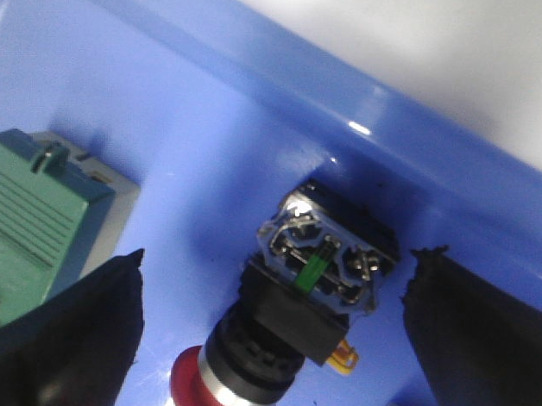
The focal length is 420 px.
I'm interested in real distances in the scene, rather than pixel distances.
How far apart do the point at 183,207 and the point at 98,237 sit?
0.100ft

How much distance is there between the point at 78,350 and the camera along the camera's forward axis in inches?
3.24

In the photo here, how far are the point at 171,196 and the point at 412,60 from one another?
95mm

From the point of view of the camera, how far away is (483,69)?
4.94 inches

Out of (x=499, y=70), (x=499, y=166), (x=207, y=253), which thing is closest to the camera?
(x=499, y=166)

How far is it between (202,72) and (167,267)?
0.242ft

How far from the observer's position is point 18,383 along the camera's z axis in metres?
0.067

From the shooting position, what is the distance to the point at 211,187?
15.1 cm

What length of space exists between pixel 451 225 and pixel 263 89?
0.071m

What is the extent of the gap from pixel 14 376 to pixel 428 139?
0.099 m

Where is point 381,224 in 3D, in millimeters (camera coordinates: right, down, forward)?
(34, 7, 132)

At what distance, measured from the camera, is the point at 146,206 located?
0.526 feet

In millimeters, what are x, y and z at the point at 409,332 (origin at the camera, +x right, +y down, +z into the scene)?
(36, 34, 113)

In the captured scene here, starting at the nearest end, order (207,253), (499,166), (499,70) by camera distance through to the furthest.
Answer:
1. (499,166)
2. (499,70)
3. (207,253)

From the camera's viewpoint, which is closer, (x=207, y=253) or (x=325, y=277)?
(x=325, y=277)

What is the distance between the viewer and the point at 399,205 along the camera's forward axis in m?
0.135

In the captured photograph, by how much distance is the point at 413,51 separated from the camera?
0.424 ft

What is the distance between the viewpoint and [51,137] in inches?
6.25

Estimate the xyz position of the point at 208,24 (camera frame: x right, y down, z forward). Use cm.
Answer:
(-1.7, -4.9, 11.5)

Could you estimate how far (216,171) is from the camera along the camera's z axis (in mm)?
149

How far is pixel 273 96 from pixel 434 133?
0.047 meters

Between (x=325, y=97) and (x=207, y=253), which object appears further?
(x=207, y=253)
